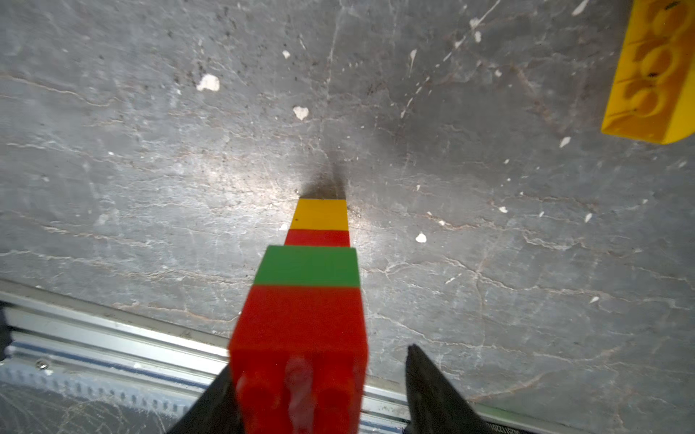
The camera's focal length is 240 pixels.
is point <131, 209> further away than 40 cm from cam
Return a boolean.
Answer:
False
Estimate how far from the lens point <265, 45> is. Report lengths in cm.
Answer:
About 12.5 cm
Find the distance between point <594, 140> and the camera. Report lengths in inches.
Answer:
About 5.6 in
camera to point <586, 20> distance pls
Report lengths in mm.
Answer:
About 119 mm
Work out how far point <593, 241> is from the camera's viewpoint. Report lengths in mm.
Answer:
About 173 mm
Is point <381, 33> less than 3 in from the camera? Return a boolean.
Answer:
False
